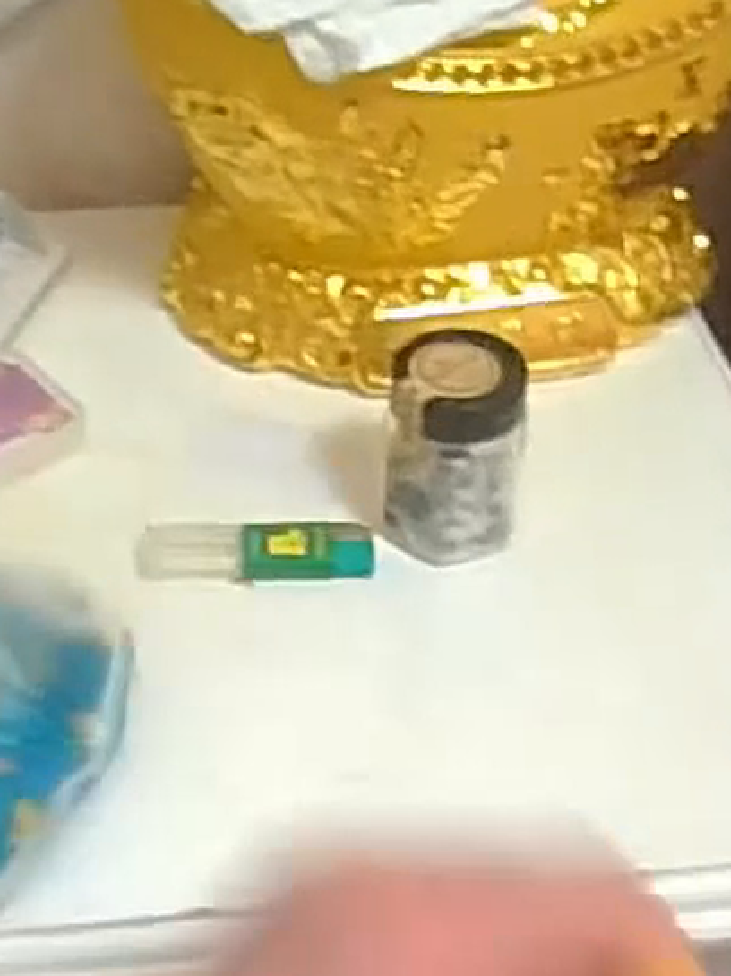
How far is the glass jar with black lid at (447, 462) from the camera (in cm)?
50.8
